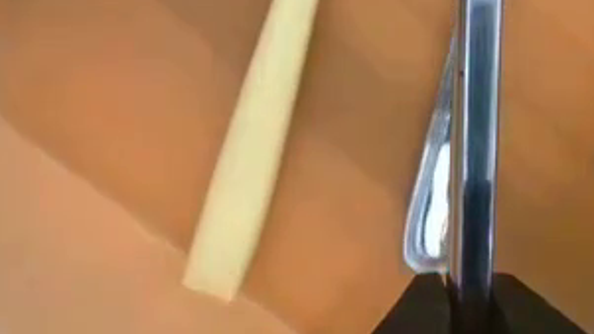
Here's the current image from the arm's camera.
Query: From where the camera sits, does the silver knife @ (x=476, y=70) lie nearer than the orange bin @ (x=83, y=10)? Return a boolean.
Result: true
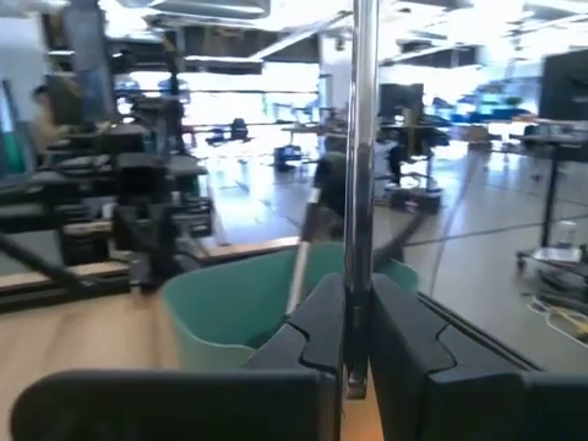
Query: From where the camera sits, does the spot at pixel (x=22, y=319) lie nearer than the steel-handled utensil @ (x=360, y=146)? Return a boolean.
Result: false
